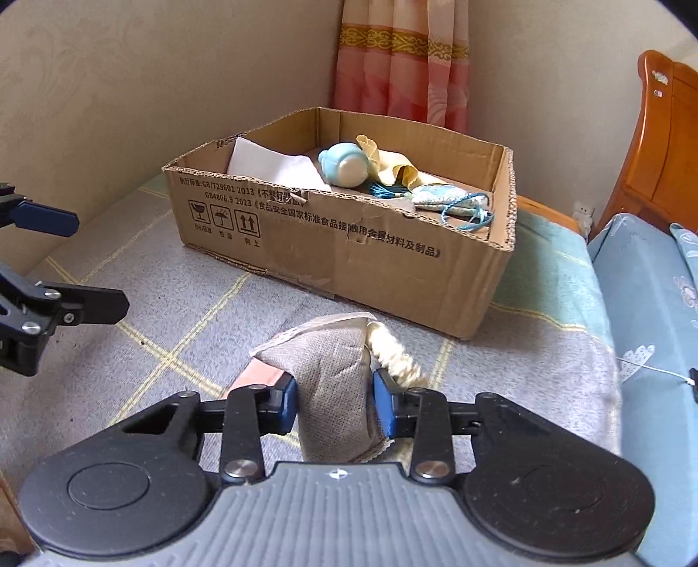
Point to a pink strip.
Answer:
[258,377]

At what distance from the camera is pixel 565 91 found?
2.386 ft

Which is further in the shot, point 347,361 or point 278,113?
point 278,113

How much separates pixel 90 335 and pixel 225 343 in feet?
0.385

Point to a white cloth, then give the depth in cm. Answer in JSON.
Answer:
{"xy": [271, 168], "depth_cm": 31.4}

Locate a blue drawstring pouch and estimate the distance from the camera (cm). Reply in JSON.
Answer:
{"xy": [445, 199], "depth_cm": 27.6}

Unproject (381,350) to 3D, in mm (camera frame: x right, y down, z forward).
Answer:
(18, 22, 138)

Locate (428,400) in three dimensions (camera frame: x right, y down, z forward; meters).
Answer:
(0.026, 0.029, 0.089)

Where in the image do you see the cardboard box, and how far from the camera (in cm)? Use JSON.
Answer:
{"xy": [349, 249], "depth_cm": 19.3}

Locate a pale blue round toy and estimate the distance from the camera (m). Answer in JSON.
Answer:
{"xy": [343, 166], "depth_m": 0.289}

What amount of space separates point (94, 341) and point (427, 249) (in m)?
0.240

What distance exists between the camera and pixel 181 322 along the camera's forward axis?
0.212 metres

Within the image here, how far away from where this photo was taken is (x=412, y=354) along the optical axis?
0.663ft

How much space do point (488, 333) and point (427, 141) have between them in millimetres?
256

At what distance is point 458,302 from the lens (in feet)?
0.595

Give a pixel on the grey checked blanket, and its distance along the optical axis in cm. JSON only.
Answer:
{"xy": [175, 305], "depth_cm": 22.3}

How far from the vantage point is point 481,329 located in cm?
21.4

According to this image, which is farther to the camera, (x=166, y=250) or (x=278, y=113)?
(x=278, y=113)

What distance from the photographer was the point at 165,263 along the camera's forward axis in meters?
0.256

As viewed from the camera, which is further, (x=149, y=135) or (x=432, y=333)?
(x=149, y=135)

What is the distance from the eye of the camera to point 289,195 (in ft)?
0.611

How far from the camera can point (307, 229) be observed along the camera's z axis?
0.196 meters

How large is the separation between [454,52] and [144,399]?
0.971 m
